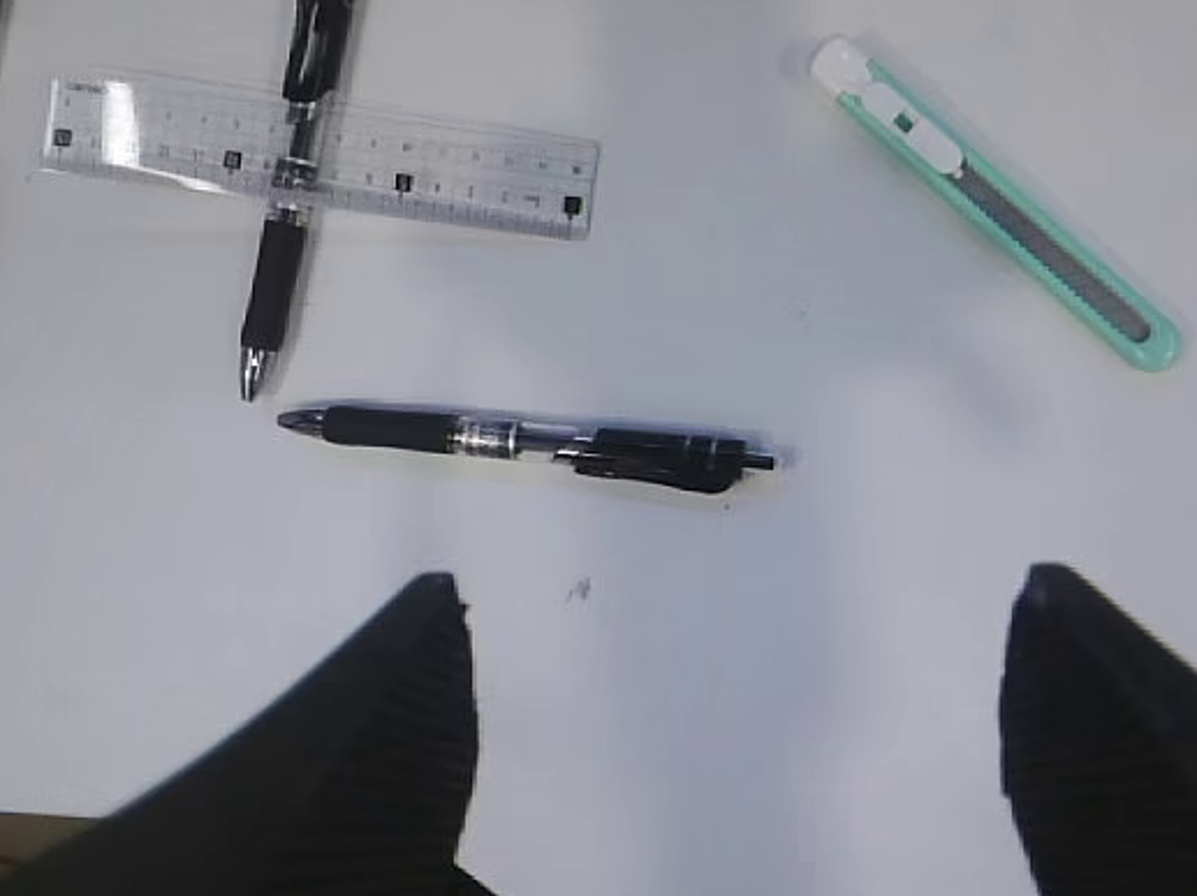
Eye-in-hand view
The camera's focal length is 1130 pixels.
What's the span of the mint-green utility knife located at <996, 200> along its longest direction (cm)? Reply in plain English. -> The length of the mint-green utility knife located at <996, 200> is about 12.9 centimetres.
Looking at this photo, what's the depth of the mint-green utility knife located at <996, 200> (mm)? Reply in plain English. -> The z-distance from the camera to the mint-green utility knife located at <996, 200> is 312 millimetres.
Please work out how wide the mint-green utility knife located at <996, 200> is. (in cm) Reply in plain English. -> The mint-green utility knife located at <996, 200> is roughly 1.6 centimetres across.
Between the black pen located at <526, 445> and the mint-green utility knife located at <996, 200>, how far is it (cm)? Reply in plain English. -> Going straight from the mint-green utility knife located at <996, 200> to the black pen located at <526, 445> covers 14.9 centimetres.
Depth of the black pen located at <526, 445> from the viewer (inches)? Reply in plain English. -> The distance between the lens and the black pen located at <526, 445> is 12.8 inches.
